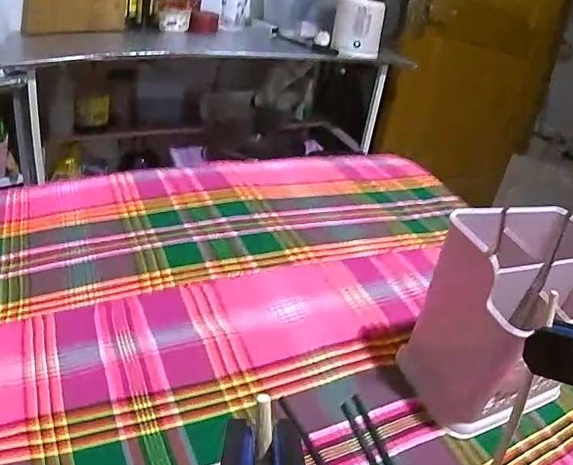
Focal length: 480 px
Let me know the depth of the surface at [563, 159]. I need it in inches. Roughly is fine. 134
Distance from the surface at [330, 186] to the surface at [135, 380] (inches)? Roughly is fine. 16
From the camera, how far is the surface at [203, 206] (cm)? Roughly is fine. 54
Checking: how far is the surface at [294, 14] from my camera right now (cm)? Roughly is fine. 146
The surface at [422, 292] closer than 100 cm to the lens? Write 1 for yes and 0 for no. 1
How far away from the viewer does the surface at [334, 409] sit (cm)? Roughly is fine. 33
